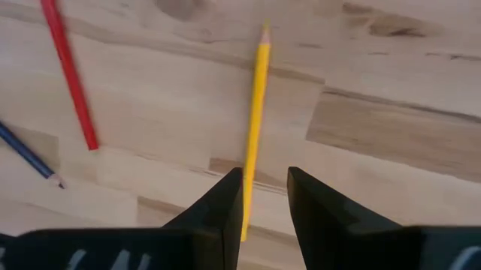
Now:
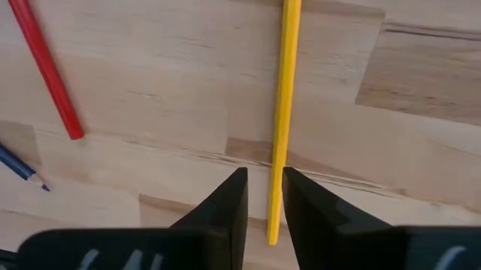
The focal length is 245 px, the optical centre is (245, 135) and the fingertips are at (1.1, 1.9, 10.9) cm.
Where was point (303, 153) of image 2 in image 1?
[267, 172]
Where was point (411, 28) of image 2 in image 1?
[341, 92]
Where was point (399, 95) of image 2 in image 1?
[334, 136]
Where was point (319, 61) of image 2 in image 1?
[279, 108]
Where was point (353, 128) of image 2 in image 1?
[303, 156]
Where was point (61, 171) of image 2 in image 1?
[76, 173]
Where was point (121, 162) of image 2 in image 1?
[126, 169]
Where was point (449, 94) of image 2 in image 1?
[368, 138]
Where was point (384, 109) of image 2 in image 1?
[324, 144]
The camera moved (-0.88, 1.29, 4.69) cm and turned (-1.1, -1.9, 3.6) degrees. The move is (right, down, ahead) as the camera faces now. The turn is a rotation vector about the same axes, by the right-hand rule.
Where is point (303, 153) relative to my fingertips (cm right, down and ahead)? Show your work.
Same point in image 1: (267, 172)
Lens distortion: small
Corrected for the turn = (267, 172) rotated by (1.1, 1.9, -3.6) degrees = (277, 166)
Disparity in x = 277 - 303 = -26 px
Pixels from centre = 277 - 245 = 32 px
Depth = (focal length · move right - pixels from centre · move ahead) / disparity = (245 · (-0.88) - 32 · 4.69) / (-26) = (-215.6 - 150.08) / (-26) = -365.68 / (-26) = 14.1 cm
Right of the camera = (x - centre x) · depth / focal length = (303 - 245) · 14.1 / 245 = 3.3 cm
Down from the camera = (y - centre y) · depth / focal length = (153 - 135) · 14.1 / 245 = 1.0 cm
From the fingertips = (right, down, depth) - fingertips = (3.3, 1.0, 14.1) - (1.1, 1.9, 10.9) = (2.2, -0.9, 3.2) cm
Would closing now pinch that exact spot? no
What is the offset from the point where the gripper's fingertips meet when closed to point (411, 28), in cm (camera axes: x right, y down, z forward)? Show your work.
Same point in image 1: (341, 92)
Lens distortion: small
Corrected for the turn = (341, 92) rotated by (1.1, 1.9, -3.6) degrees = (348, 80)
Disparity in x = 348 - 411 = -63 px
Pixels from centre = 348 - 245 = 103 px
Depth = (focal length · move right - pixels from centre · move ahead) / disparity = (245 · (-0.88) - 103 · 4.69) / (-63) = (-215.6 - 483.07) / (-63) = -698.67 / (-63) = 11.1 cm
Right of the camera = (x - centre x) · depth / focal length = (411 - 245) · 11.1 / 245 = 7.5 cm
Down from the camera = (y - centre y) · depth / focal length = (28 - 135) · 11.1 / 245 = -4.8 cm
From the fingertips = (right, down, depth) - fingertips = (7.5, -4.8, 11.1) - (1.1, 1.9, 10.9) = (6.4, -6.7, 0.2) cm
Would closing now pinch that exact spot? no
